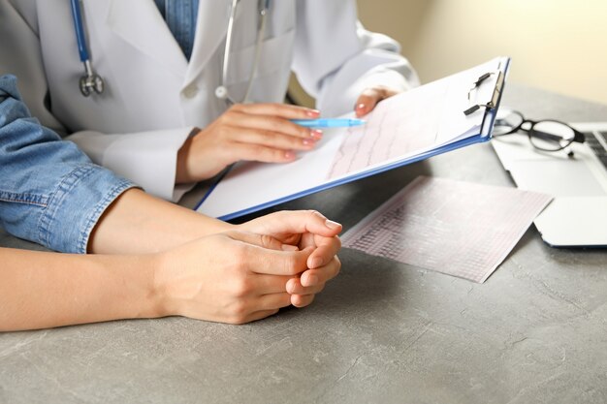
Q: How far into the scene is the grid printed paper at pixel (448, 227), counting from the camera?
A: It's roughly 100.8 centimeters from the lens.
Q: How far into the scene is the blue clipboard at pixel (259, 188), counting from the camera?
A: It's roughly 102.9 centimeters from the lens.
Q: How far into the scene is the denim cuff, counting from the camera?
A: It's roughly 95.2 centimeters from the lens.
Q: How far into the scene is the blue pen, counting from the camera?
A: It's roughly 108.7 centimeters from the lens.
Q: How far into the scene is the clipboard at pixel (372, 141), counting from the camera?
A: It's roughly 102.0 centimeters from the lens.
